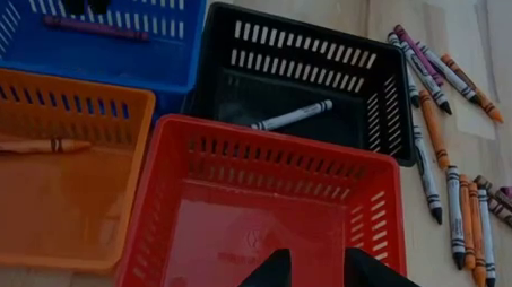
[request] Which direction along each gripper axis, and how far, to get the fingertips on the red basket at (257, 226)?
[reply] 1.1 inches left, then 2.0 inches down, then 5.5 inches forward
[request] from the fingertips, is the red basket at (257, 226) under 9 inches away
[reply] yes
